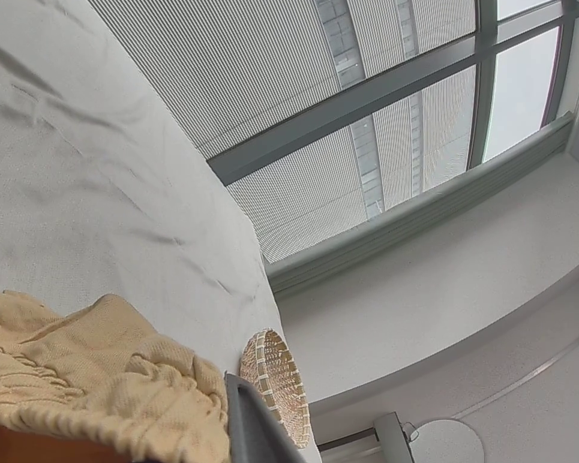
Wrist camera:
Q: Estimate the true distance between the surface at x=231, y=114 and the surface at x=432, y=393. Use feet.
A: 8.2 feet.
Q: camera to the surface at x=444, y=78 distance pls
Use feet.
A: 5.1 feet.
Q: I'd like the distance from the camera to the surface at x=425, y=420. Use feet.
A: 7.3 feet.
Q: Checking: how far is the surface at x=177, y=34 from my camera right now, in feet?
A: 3.3 feet.
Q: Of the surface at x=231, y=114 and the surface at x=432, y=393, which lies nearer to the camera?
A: The surface at x=231, y=114.
